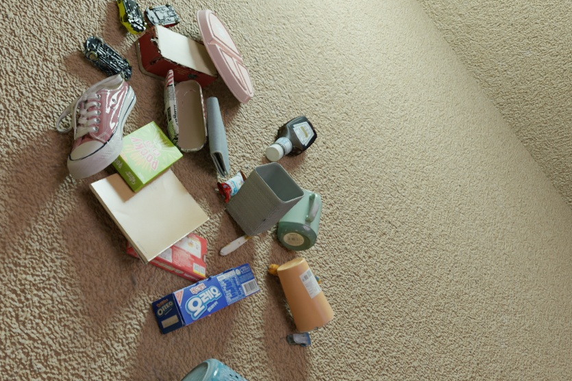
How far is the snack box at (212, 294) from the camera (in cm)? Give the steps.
Endpoints: (156, 319), (254, 276)
True size ≈ 17.7 cm
Size in the image = √((254 − 156)² + (319 − 276)²) = 107 px
Focal length ≈ 630 px
Distance from the camera = focal length × true size ÷ size in the image = 630 × 17.7 ÷ 107 = 104.2 cm
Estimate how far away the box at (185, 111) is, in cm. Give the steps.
Endpoints: (172, 70), (182, 151)
True size ≈ 15.6 cm
Size in the image = √((182 − 172)² + (151 − 70)²) = 82 px
Distance from the camera = focal length × true size ÷ size in the image = 630 × 15.6 ÷ 82 = 119.9 cm
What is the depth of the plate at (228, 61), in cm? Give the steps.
Endpoints: (201, 9), (247, 102)
True size ≈ 22.5 cm
Size in the image = √((247 − 201)² + (102 − 9)²) = 104 px
Distance from the camera = focal length × true size ÷ size in the image = 630 × 22.5 ÷ 104 = 136.3 cm
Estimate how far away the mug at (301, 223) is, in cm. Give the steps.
Endpoints: (303, 189), (302, 250)
True size ≈ 12.6 cm
Size in the image = √((303 − 302)² + (250 − 189)²) = 61 px
Distance from the camera = focal length × true size ÷ size in the image = 630 × 12.6 ÷ 61 = 130.1 cm
